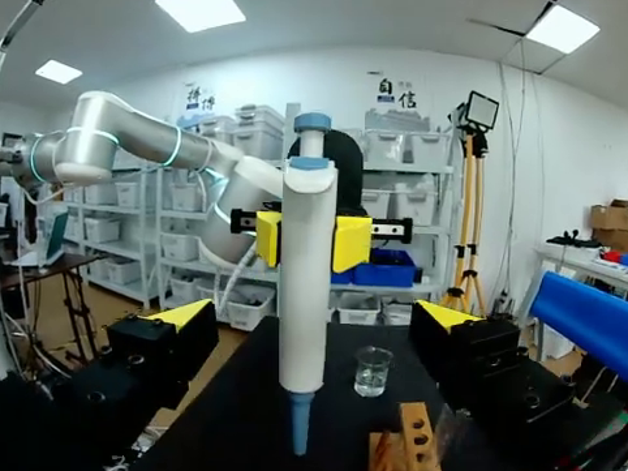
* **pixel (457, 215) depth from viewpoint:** 1.70 metres
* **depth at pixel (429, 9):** 1.44 metres
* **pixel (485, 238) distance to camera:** 2.20 metres
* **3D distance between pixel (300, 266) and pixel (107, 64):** 3.72 metres
